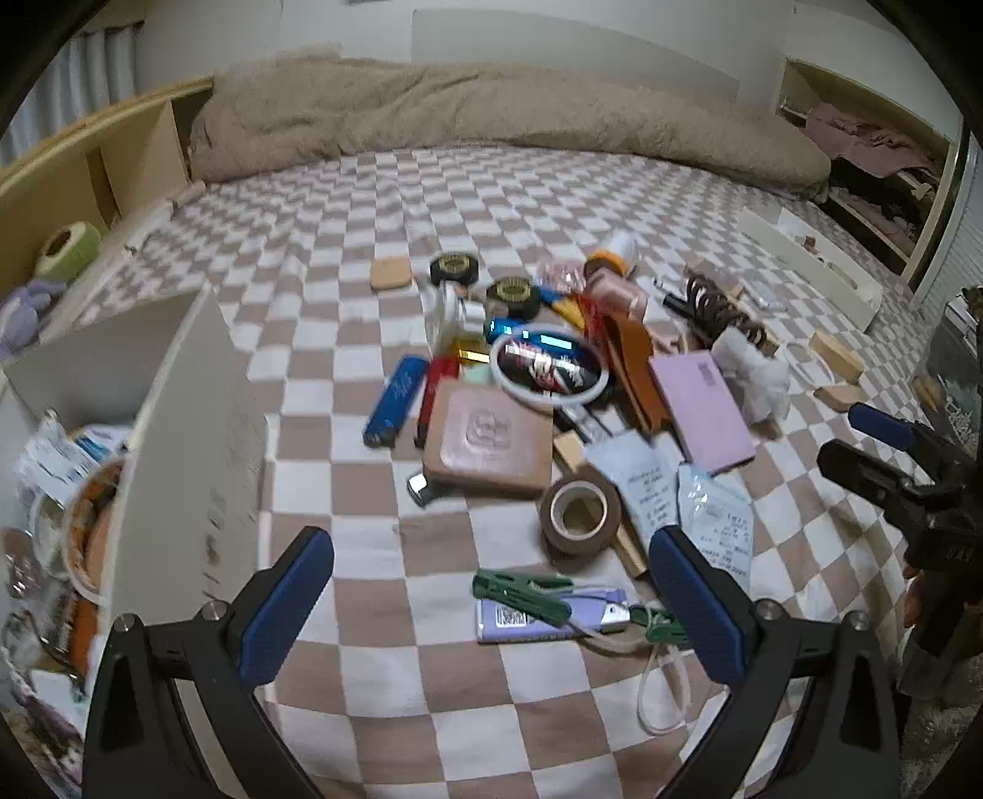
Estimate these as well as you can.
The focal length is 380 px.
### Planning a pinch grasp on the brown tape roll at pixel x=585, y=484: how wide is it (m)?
0.044 m wide.

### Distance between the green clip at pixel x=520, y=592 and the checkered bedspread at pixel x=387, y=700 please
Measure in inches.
~3.4 in

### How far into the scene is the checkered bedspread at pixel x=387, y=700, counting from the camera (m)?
Estimated at 0.140 m.

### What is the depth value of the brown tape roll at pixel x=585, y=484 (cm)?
18.8 cm from the camera.

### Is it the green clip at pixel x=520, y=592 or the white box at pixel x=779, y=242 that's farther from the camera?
The white box is deeper.

